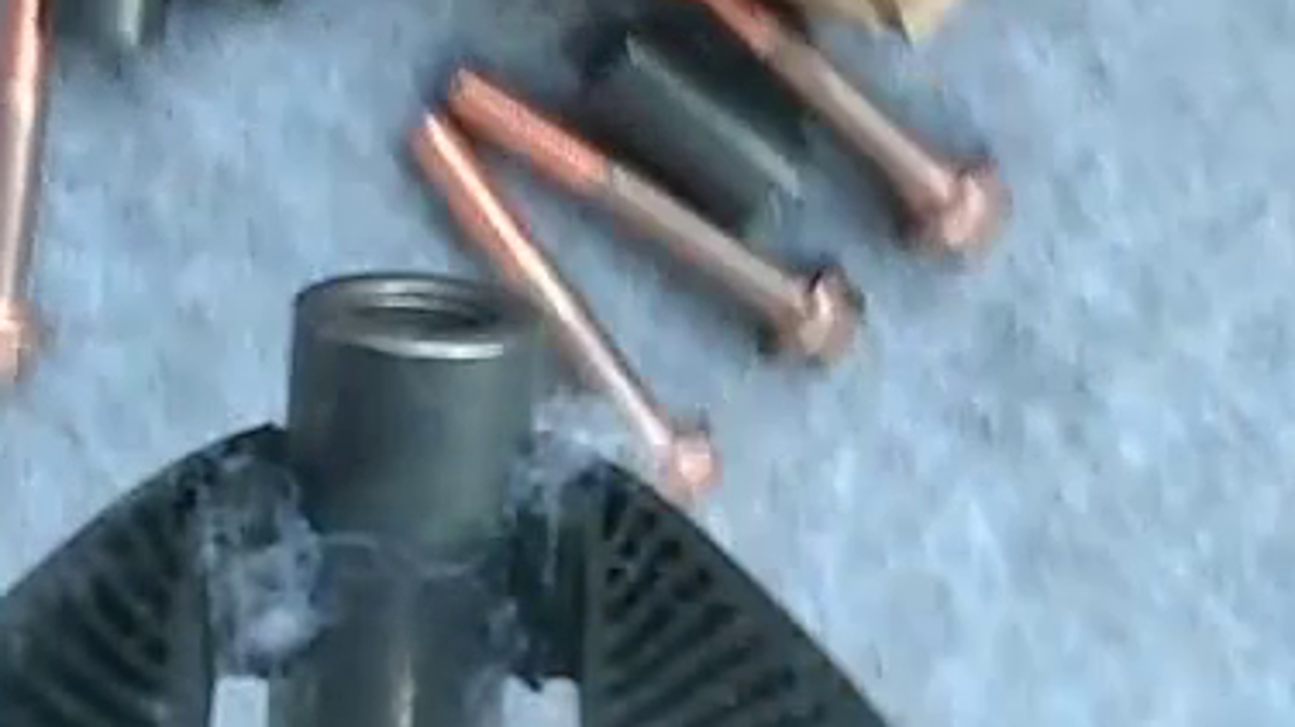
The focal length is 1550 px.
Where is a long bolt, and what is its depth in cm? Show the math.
Pixel: (673, 442)
Opposite edges: (420, 125), (706, 487)
Size in pixels = sqrt((706 - 420)^2 + (487 - 125)^2) = 461 px
Real size ≈ 7.5 cm
Depth = focal length * real size / size in pixels = 1550 * 7.5 / 461 = 25.2 cm
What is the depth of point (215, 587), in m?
0.108
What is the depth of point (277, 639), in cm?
10.8
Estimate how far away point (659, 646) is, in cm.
10.1
